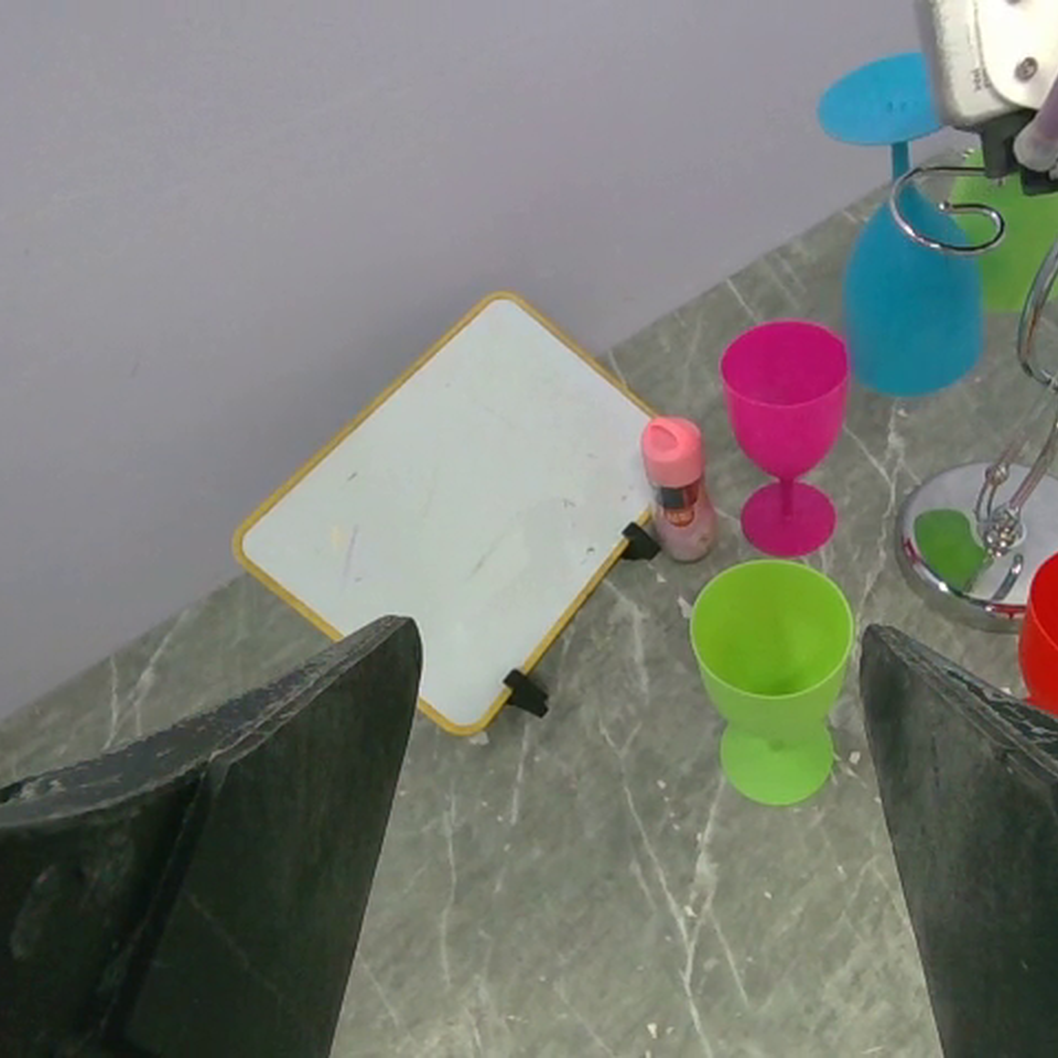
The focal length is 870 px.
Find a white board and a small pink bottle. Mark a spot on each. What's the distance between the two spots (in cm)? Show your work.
White board: at (468, 508), depth ~ 63.2 cm
Small pink bottle: at (684, 516), depth ~ 63.2 cm
Offset in the image plane ~ 15.8 cm
Depth offset = 63.2 - 63.2 = 0.0 cm
Total distance = sqrt(offset in the image plane**2 + depth offset**2) = sqrt(15.8**2 + 0.0**2) = 15.8 cm
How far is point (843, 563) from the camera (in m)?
0.657
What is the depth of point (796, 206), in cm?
88.4
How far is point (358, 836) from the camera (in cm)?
12.2
